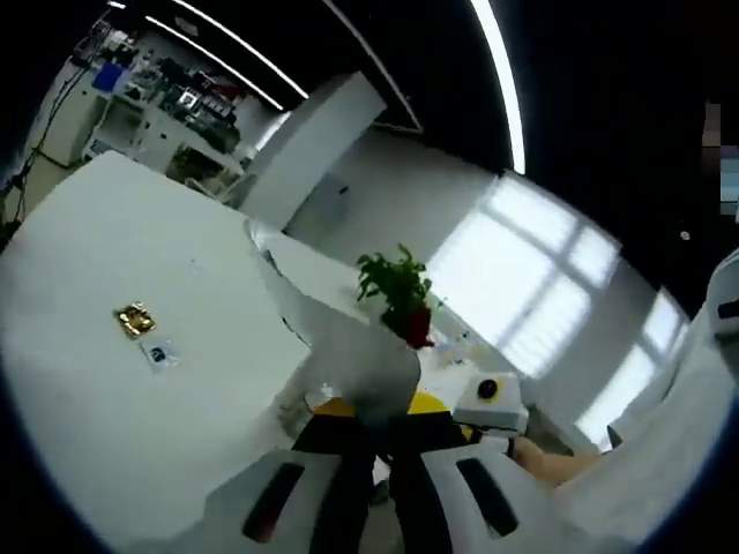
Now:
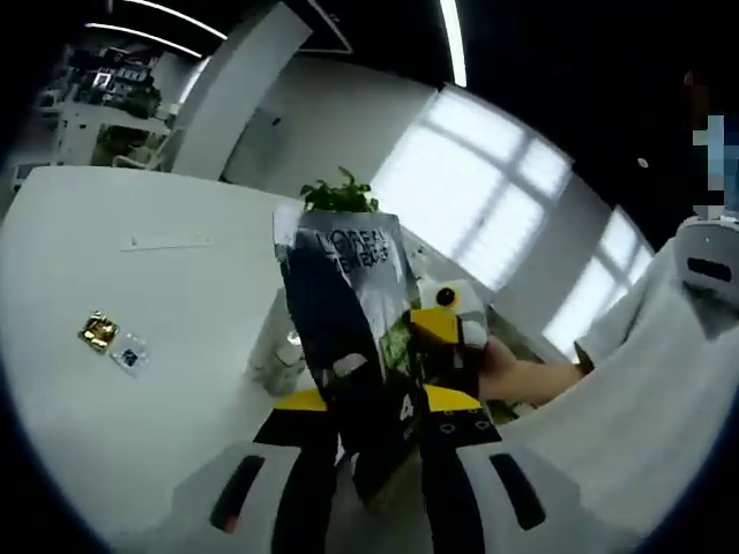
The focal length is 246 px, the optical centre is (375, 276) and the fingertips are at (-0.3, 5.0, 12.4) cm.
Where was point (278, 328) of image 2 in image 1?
[311, 375]
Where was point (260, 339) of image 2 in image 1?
[291, 381]
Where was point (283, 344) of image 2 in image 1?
[314, 391]
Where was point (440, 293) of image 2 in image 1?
[482, 385]
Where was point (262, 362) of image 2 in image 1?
[289, 403]
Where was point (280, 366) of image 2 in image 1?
[303, 411]
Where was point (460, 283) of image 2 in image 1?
[503, 376]
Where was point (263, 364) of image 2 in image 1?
[290, 405]
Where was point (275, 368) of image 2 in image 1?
[298, 412]
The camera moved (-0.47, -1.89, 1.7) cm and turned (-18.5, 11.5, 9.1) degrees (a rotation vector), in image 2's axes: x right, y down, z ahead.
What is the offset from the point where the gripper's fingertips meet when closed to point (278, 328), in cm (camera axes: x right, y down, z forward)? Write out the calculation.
Match in image 1: (311, 375)
Lens distortion: too large to triangulate
Depth by eye ≈ 30.2 cm
Right of the camera ≈ -12.7 cm
Down from the camera ≈ 6.8 cm
Offset = (right, down, depth) - fingertips = (-12.7, 6.8, 30.2) - (-0.3, 5.0, 12.4) = (-12.4, 1.8, 17.8) cm
Is that point where the fingertips would close? no
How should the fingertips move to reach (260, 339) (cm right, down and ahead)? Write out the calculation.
Match in image 1: (291, 381)
Lens distortion: too large to triangulate
Depth by eye ≈ 30.2 cm
Right of the camera ≈ -15.7 cm
Down from the camera ≈ 8.7 cm
Offset = (right, down, depth) - fingertips = (-15.7, 8.7, 30.2) - (-0.3, 5.0, 12.4) = (-15.4, 3.7, 17.8) cm
Is that point where the fingertips would close? no
